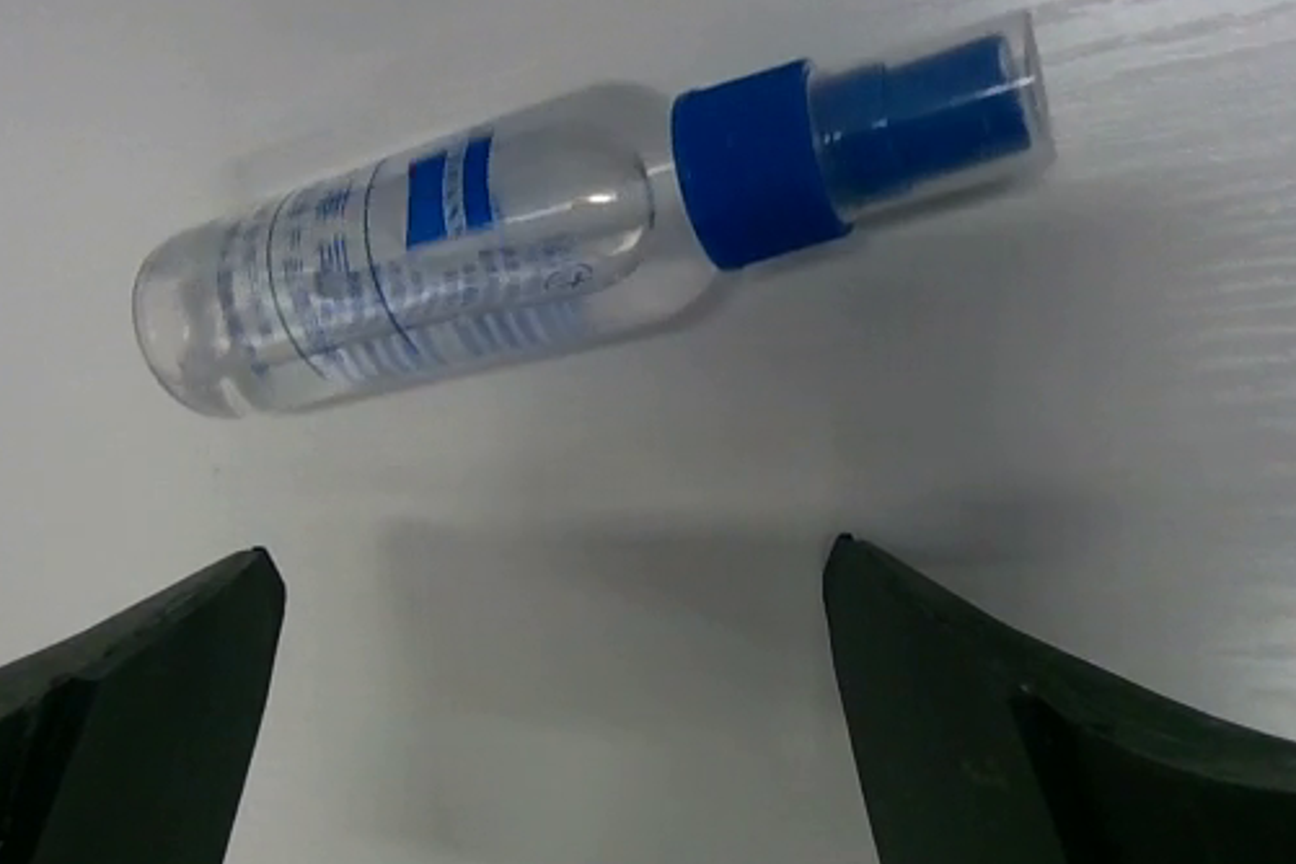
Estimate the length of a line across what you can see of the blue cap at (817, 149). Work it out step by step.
True size ~ 4.1 cm
Edges: (680, 189), (1023, 90)
Size in the image = sqrt((1023 - 680)**2 + (189 - 90)**2) = 357 px
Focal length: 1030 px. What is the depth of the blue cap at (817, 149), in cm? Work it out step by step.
Distance = focal length * true size / size in the image = 1030 * 4.1 / 357 = 11.8 cm
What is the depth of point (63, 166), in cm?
19.6
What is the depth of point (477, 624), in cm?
18.1
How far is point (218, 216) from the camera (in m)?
0.183
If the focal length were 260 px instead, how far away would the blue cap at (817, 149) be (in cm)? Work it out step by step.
Distance = focal length * true size / size in the image = 260 * 4.1 / 357 = 3.0 cm
